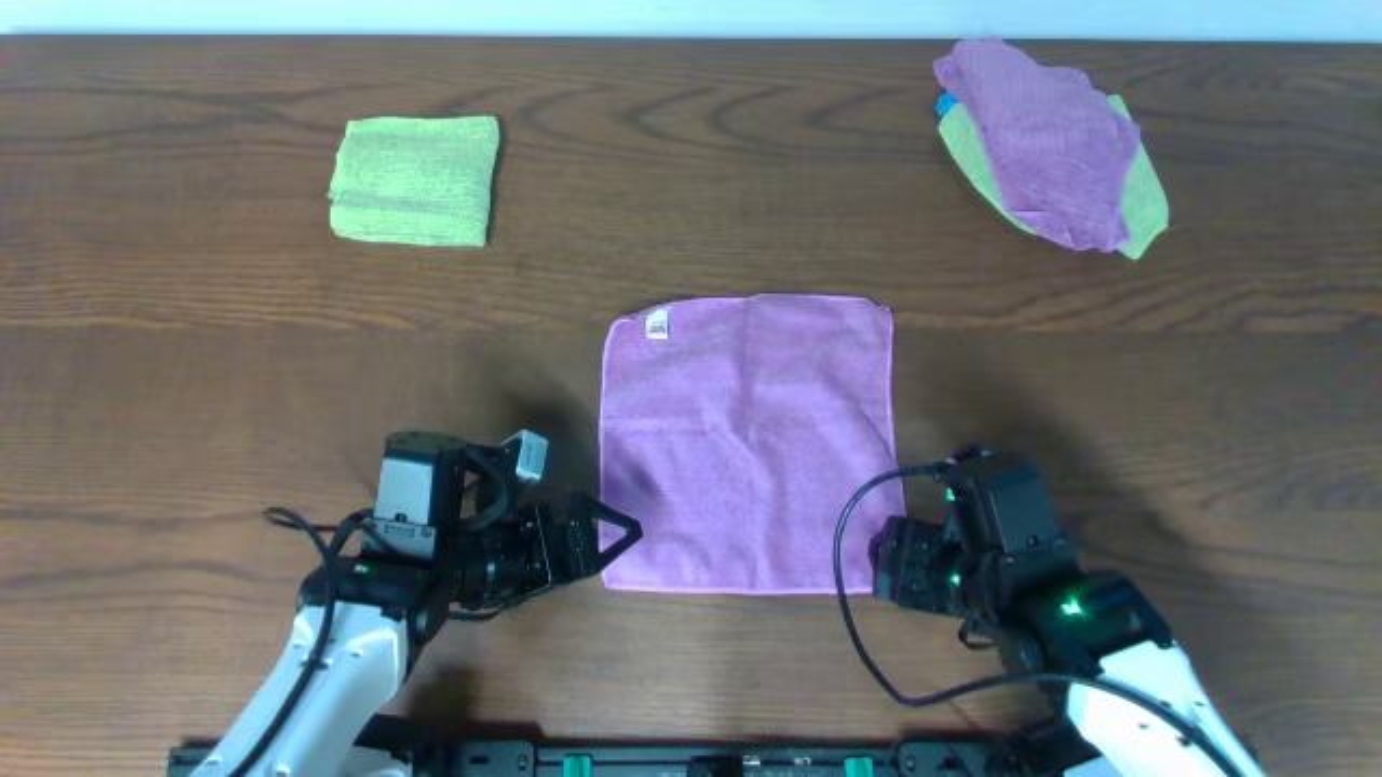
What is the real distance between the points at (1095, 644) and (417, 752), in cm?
44.6
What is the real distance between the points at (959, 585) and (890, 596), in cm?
6.6
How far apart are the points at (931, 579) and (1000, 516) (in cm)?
13.7
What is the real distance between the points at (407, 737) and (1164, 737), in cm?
48.4
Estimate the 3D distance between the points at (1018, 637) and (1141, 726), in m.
0.08
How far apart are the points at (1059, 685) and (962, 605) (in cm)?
13.3
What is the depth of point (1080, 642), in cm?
56.8
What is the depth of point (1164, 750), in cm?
51.7
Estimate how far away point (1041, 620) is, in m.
0.58
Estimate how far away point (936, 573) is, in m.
0.74
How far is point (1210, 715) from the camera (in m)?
0.53
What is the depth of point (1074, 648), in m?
0.57
